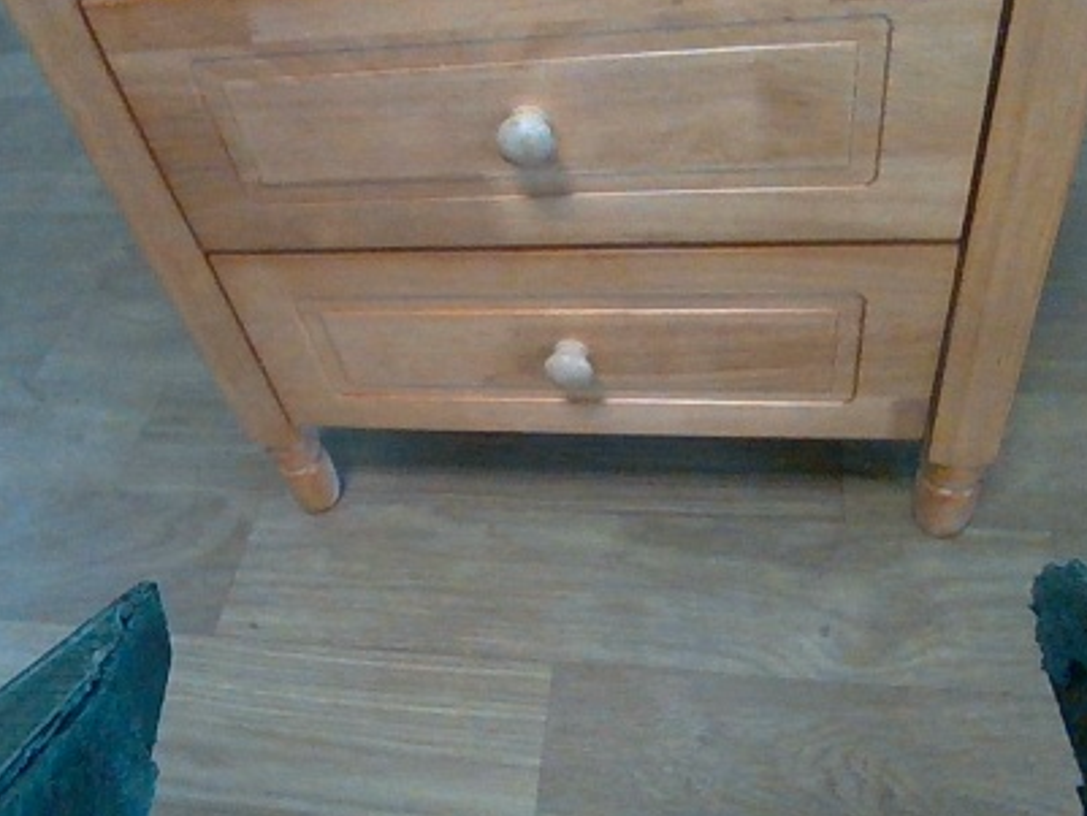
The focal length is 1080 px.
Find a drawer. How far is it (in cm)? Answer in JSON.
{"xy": [716, 340], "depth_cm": 55.0}
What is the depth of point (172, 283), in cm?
58.5
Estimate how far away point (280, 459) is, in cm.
70.6
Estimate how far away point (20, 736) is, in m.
0.078
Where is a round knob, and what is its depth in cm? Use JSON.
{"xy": [524, 139], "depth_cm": 45.0}
